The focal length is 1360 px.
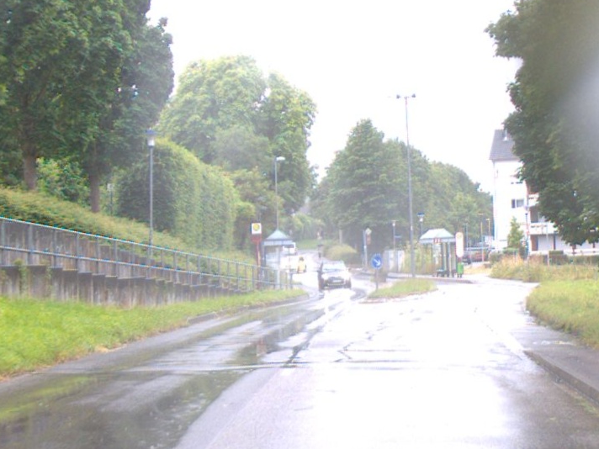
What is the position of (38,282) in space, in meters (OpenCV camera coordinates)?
(-5.09, 1.10, 26.99)

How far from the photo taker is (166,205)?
54553 millimetres

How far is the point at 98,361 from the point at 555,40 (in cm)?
1037

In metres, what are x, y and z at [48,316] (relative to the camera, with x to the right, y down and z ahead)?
(-4.23, 1.49, 23.37)

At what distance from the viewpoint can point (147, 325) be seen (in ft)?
91.8

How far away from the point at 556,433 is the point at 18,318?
12.6 metres

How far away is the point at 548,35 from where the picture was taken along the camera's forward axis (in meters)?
25.5

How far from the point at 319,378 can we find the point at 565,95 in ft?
32.6

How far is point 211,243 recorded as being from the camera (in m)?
66.8

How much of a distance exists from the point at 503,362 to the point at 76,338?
729 centimetres

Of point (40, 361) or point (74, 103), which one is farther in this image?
point (74, 103)

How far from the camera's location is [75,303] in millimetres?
27972

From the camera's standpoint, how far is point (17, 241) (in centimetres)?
3198

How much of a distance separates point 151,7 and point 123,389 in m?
34.9

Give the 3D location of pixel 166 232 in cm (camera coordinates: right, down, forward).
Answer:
(-464, 28, 4822)

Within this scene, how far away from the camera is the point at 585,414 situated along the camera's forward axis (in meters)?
12.6

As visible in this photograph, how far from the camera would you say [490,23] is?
26.2 metres

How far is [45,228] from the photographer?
3395 centimetres

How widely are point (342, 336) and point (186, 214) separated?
32454 millimetres
